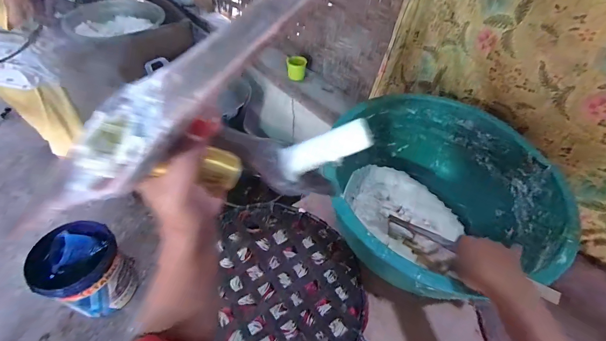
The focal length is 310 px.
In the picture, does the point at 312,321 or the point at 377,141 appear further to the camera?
the point at 377,141

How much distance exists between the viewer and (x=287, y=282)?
1.985 ft

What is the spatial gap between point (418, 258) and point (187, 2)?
179.1 centimetres

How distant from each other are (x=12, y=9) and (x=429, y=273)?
169.8cm

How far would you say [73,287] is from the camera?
1.216m

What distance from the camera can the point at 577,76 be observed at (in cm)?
56.4

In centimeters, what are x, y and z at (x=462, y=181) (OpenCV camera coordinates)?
(40.1, 2.6, 78.2)

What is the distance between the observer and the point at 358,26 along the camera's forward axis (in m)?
1.031

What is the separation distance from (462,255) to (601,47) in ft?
1.387

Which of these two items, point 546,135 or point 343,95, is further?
point 343,95

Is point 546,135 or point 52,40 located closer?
point 546,135

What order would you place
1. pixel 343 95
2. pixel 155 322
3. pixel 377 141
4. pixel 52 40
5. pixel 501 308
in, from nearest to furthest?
pixel 155 322 < pixel 501 308 < pixel 377 141 < pixel 343 95 < pixel 52 40

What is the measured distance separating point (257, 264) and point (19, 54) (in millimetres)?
1513

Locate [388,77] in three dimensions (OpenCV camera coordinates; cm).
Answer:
(24.4, -26.4, 88.2)

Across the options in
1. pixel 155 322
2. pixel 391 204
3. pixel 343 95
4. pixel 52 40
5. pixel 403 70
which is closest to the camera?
pixel 155 322

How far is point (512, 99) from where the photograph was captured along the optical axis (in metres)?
0.673

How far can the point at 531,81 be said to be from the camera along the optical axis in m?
0.623

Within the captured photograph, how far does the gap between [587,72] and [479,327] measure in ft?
1.664

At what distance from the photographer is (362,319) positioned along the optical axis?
0.562 m

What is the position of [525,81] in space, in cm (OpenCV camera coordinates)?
(45.2, -18.0, 63.2)

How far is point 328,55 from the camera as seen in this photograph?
3.991 feet

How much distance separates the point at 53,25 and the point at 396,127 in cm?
159.2

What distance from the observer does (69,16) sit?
1.469 metres
